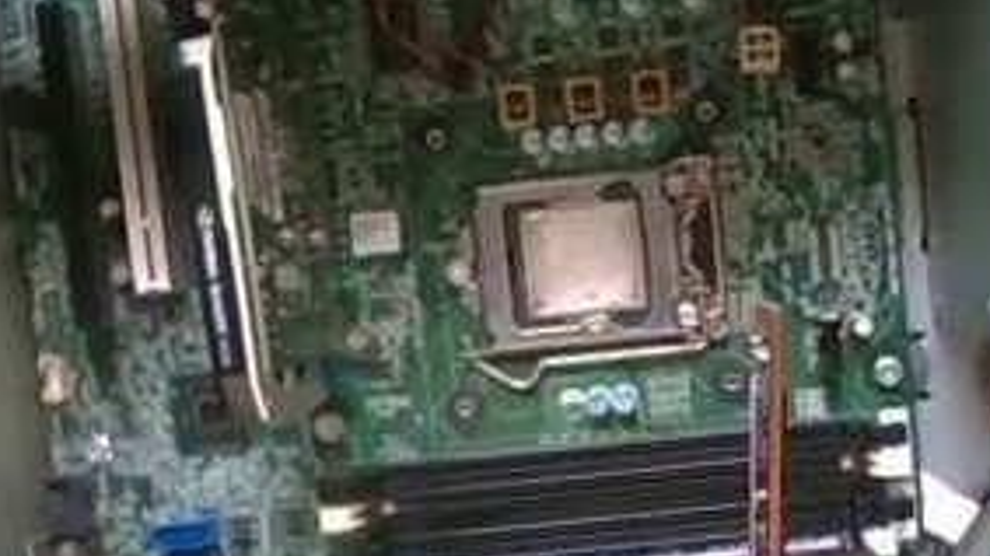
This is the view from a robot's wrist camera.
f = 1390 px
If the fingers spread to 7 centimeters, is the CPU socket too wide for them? no
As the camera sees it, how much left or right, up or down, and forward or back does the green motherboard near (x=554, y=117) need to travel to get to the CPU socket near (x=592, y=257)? right by 1.1 centimeters / down by 3.9 centimeters / back by 0.1 centimeters
